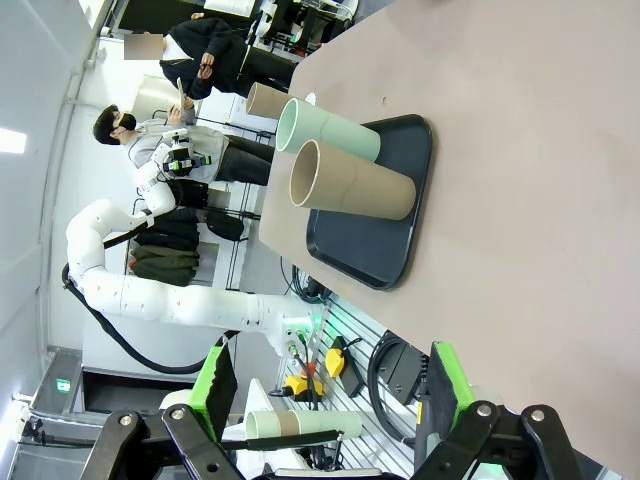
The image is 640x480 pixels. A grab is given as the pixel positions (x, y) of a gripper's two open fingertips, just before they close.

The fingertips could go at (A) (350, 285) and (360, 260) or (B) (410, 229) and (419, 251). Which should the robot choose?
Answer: A

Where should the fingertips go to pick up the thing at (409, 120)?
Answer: [[421, 135], [432, 113]]

